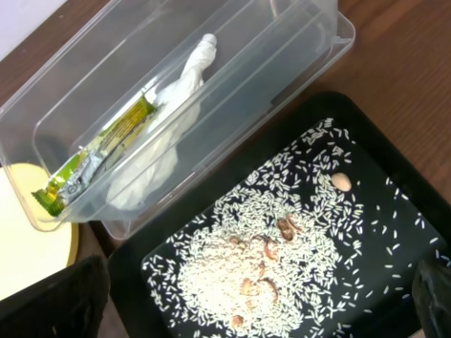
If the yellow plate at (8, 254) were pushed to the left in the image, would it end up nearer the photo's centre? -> No
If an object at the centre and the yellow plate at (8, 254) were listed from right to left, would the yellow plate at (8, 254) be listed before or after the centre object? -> After
